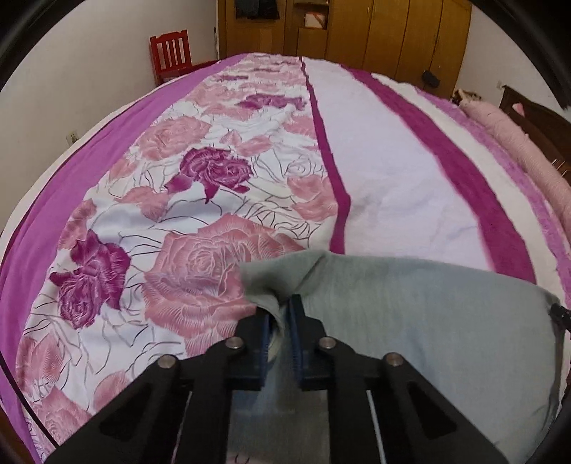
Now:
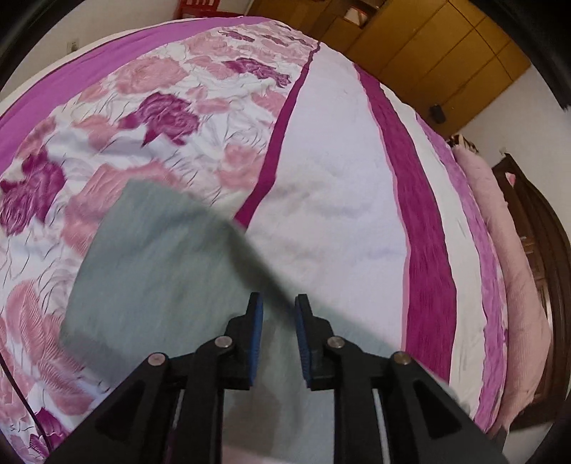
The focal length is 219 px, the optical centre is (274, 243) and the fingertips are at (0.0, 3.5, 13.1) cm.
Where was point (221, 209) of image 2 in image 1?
[321, 244]
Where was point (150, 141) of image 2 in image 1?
[212, 196]
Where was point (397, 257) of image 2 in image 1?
[471, 230]
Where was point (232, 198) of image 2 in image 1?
[323, 228]
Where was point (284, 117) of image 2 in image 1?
[322, 136]
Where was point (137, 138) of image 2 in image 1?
[197, 197]
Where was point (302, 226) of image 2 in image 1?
[389, 233]
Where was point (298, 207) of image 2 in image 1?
[378, 217]
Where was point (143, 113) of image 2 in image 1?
[189, 172]
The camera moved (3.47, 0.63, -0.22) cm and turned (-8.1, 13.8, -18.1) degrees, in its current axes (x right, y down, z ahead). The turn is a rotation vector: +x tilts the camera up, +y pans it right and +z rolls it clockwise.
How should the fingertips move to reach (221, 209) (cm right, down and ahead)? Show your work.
Same point in image 1: (321, 244)
Lens distortion: small
Corrected for the turn = (321, 244) rotated by (8.1, -13.8, 18.1) degrees = (271, 220)
Disparity in x = 271 - 221 = 50 px
Pixels from centre = 271 - 274 = -3 px
Depth = (focal length * move right - pixels from centre * move ahead) / disparity = (219 * 3.47 - (-3) * (-0.22)) / 50 = (759.93 - 0.66) / 50 = 759.27 / 50 = 15.2 cm
Right of the camera = (x - centre x) * depth / focal length = (221 - 274) * 15.2 / 219 = -3.7 cm
Down from the camera = (y - centre y) * depth / focal length = (209 - 243) * 15.2 / 219 = -2.4 cm
Offset = (right, down, depth) - fingertips = (-3.7, -2.4, 15.2) - (0.0, 3.5, 13.1) = (-3.7, -5.9, 2.1) cm
Between the fingers? no
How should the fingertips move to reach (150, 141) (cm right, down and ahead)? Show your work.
Same point in image 1: (212, 196)
Lens distortion: too large to triangulate
Depth ≈ 14.7 cm
Right of the camera ≈ -10.4 cm
Down from the camera ≈ -8.6 cm
Offset = (right, down, depth) - fingertips = (-10.4, -8.6, 14.7) - (0.0, 3.5, 13.1) = (-10.4, -12.1, 1.6) cm
Between the fingers? no
